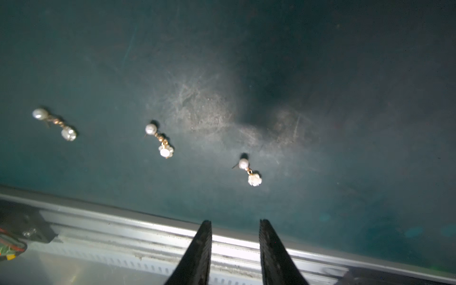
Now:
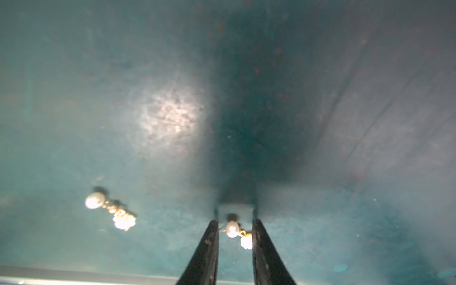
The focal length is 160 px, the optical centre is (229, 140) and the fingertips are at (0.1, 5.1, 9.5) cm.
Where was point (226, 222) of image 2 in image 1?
[239, 160]
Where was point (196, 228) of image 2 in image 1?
[216, 166]
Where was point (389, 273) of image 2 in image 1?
[365, 228]
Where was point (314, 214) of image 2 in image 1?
[304, 159]
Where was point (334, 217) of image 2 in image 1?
[320, 164]
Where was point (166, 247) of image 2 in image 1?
[190, 182]
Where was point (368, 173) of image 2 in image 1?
[343, 125]
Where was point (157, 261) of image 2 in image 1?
[180, 196]
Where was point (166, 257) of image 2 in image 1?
[188, 192]
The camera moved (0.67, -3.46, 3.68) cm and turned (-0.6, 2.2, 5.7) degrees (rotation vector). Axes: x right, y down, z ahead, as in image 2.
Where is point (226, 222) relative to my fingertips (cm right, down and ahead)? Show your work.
In image 1: (239, 160)
Lens distortion: small
Corrected for the turn = (239, 160) rotated by (0.6, -2.2, -5.7) degrees = (235, 157)
Parallax in y = 157 − 222 = -65 px
Pixels from centre = 157 − 140 = 17 px
Depth = (focal length × move down − pixels from centre × move ahead) ÷ parallax = (160 × (-3.46) − 17 × 3.68) ÷ (-65) = (-553.6 − 62.56) ÷ (-65) = -616.16 ÷ (-65) = 9.5 cm
Right of the camera ≈ -0.2 cm
Down from the camera ≈ 4.6 cm
Offset = (right, down, depth) − fingertips = (-0.2, 4.6, 9.5) − (0.1, 5.1, 9.5) = (-0.3, -0.5, 0.0) cm
Would closing now pinch that exact spot? yes
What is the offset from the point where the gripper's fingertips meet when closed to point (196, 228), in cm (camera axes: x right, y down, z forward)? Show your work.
In image 1: (216, 166)
Lens distortion: small
Corrected for the turn = (216, 166) rotated by (0.6, -2.2, -5.7) degrees = (212, 166)
Parallax in y = 166 − 228 = -62 px
Pixels from centre = 166 − 140 = 26 px
Depth = (focal length × move down − pixels from centre × move ahead) ÷ parallax = (160 × (-3.46) − 26 × 3.68) ÷ (-62) = (-553.6 − 95.68) ÷ (-62) = -649.28 ÷ (-62) = 10.5 cm
Right of the camera ≈ -2.1 cm
Down from the camera ≈ 5.4 cm
Offset = (right, down, depth) − fingertips = (-2.1, 5.4, 10.5) − (0.1, 5.1, 9.5) = (-2.2, 0.3, 1.0) cm
Would closing now pinch that exact spot? maybe
